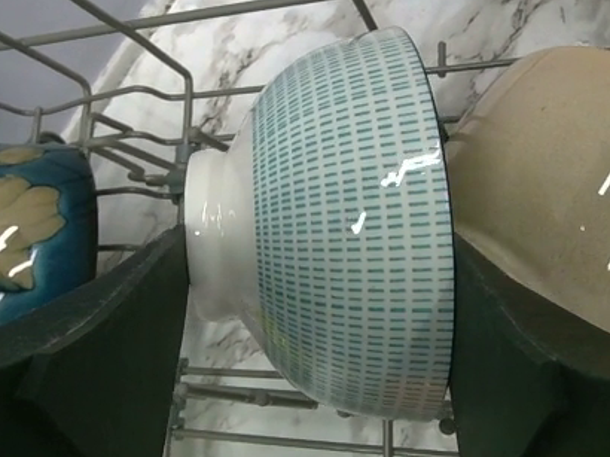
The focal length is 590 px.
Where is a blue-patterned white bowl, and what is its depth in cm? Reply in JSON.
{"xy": [317, 224], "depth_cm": 12.6}
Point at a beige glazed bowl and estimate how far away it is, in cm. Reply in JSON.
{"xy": [609, 186], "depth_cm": 15.0}
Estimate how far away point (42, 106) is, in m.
0.373
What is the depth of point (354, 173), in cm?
12.6
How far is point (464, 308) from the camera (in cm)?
11.3
